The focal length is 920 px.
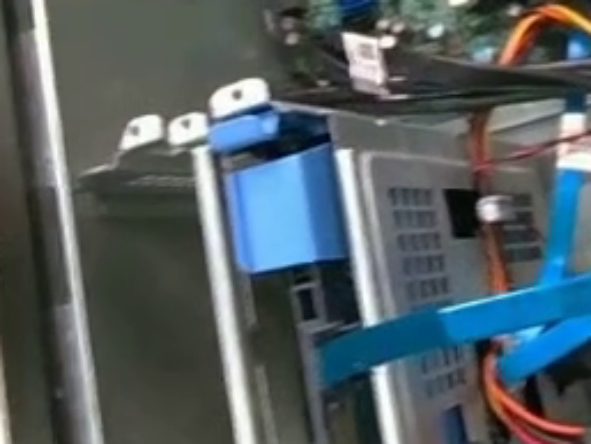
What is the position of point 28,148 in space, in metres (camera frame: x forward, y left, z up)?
(0.264, 0.072, 0.021)

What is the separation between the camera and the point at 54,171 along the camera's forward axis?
263 millimetres

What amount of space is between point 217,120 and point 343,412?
8.2 cm

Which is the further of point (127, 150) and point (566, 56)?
point (566, 56)

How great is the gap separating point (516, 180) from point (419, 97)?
0.045m

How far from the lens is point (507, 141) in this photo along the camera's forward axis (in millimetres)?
320

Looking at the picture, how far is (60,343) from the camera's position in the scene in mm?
259

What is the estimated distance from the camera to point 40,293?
25.9cm

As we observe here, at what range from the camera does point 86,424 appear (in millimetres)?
256

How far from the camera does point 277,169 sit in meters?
0.231

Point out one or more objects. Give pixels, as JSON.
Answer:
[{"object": "blue flat cable", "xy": [495, 323]}]

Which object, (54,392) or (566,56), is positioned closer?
(54,392)

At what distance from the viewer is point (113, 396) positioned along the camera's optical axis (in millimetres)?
290

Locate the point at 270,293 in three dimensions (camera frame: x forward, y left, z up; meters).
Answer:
(0.238, 0.006, -0.018)

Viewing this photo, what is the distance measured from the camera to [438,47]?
36.1cm

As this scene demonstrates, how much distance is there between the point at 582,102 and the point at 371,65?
70 mm

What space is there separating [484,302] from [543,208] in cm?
15.7
